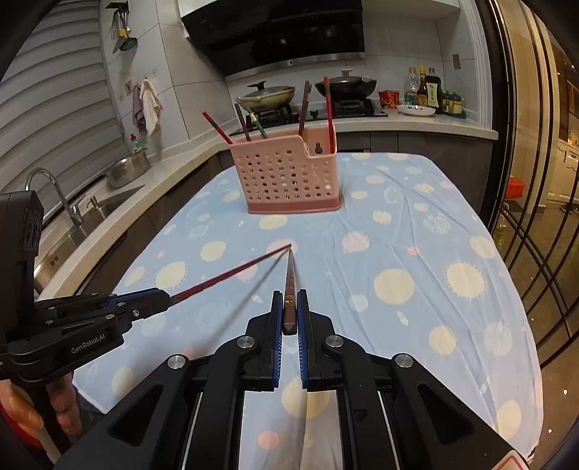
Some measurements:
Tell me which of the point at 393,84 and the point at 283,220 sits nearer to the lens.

the point at 283,220

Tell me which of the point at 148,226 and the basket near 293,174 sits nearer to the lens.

the basket near 293,174

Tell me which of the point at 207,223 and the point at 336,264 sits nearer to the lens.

the point at 336,264

